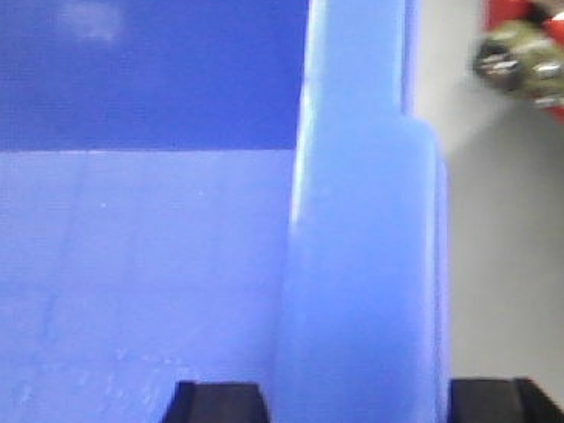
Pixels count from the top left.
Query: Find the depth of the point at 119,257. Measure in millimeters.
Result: Estimated at 305 mm.
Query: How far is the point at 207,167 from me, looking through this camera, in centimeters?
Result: Maybe 32.2 cm.
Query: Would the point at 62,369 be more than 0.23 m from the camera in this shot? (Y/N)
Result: Y
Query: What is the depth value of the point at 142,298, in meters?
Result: Somewhere near 0.296 m.
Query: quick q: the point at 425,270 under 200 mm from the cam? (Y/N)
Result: Y
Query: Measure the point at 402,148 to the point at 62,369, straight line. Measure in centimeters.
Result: Roughly 20.6 cm in a straight line.
